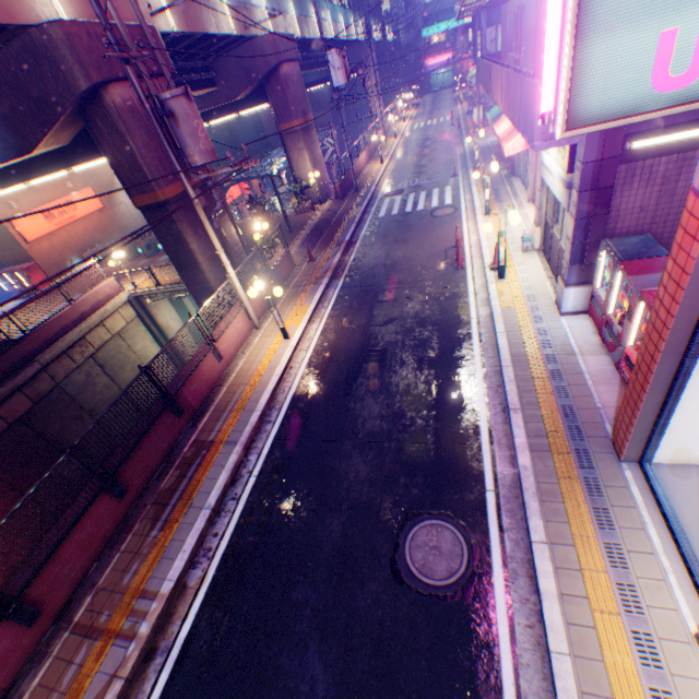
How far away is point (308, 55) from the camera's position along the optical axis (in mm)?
34031

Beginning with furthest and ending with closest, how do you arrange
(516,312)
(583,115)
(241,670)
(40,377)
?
(40,377) → (516,312) → (241,670) → (583,115)

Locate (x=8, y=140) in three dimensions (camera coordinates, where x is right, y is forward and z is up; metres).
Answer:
(-10.44, 10.70, 6.40)

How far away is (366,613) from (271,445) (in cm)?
434

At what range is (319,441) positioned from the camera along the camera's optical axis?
8.52 metres

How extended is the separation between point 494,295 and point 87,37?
13.3 m

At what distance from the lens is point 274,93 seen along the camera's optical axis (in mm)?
20953

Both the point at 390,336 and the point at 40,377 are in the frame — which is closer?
the point at 390,336

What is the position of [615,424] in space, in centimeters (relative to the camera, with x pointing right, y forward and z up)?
(480, 631, -135)

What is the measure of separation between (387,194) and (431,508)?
21298mm

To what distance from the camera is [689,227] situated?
389cm

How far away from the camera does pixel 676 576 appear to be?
191 inches

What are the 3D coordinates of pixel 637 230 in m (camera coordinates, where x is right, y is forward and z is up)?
(6.58, 8.00, 2.71)

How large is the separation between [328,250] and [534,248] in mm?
9314

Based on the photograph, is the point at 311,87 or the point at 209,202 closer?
the point at 209,202

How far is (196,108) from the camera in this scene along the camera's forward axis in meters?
8.78

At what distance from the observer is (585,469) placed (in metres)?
6.25

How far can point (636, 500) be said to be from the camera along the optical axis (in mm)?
5676

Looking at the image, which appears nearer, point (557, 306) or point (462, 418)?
point (462, 418)

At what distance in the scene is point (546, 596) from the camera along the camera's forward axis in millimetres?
5023

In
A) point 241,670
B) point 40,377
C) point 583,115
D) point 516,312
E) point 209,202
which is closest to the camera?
point 583,115

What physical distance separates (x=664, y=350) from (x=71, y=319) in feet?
71.8

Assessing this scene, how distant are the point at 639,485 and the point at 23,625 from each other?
35.4 ft
